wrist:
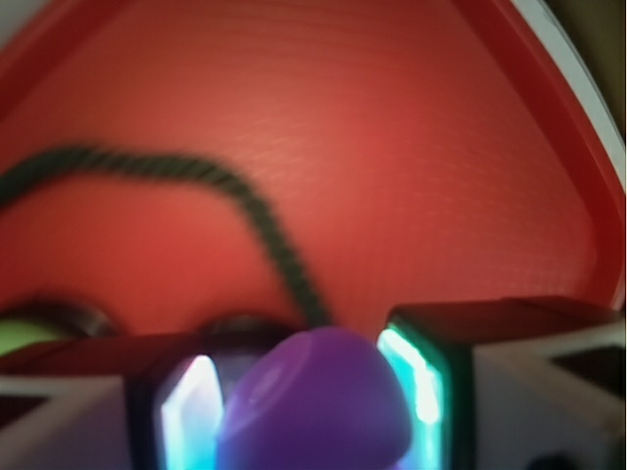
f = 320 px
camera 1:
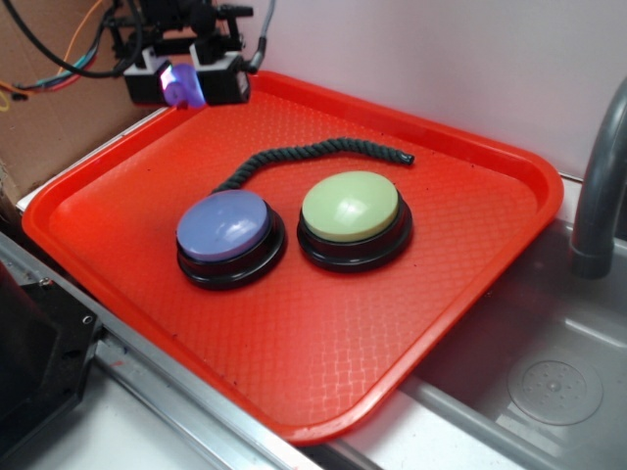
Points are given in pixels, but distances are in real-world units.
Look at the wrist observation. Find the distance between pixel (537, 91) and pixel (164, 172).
It's about 195 millimetres.
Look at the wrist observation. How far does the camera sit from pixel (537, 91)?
Maybe 157 millimetres.
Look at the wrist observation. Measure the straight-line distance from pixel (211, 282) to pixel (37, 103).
Just about 125 millimetres.
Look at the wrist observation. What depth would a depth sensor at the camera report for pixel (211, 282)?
The depth is 161 millimetres.
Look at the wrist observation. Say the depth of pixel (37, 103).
The camera is 148 millimetres from pixel (37, 103).
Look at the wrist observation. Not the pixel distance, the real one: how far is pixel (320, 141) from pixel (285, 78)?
About 35 millimetres apart.
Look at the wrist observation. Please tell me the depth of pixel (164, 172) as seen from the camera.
I'd say 155 millimetres.
